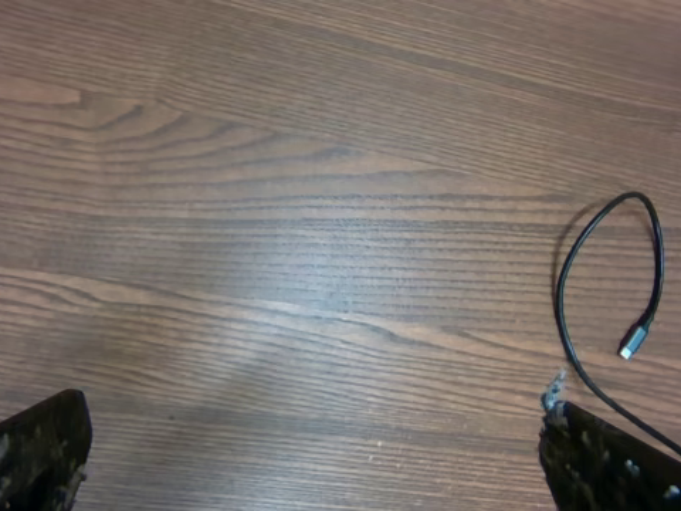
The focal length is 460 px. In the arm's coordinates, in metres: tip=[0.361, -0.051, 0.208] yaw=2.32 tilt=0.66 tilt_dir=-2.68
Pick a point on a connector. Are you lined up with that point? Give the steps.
Connector: at (632, 341)
Where the gripper would land if lowered straight down: (249, 362)
Error right in the picture ≈ 0.297 m
Error up in the picture ≈ 0.015 m
Picture right, in the arm's axes = (cos(yaw), sin(yaw)) = (cos(2.32), sin(2.32)) = (-0.681, 0.732)
Picture up, in the arm's axes = (-sin(yaw), cos(yaw)) = (-0.732, -0.681)
Move = error right × picture right + error up × picture up = 0.297 × (-0.681, 0.732) + 0.015 × (-0.732, -0.681) = (-0.213, 0.207) m
New position = tip + move = (0.361, -0.051) + (-0.213, 0.207) = (0.148, 0.156) m
Length of the move = √((-0.213)² + 0.207²) = 0.297 m
Lined up (within 0.02 m)? 0.297 ≥ 0.02, so no
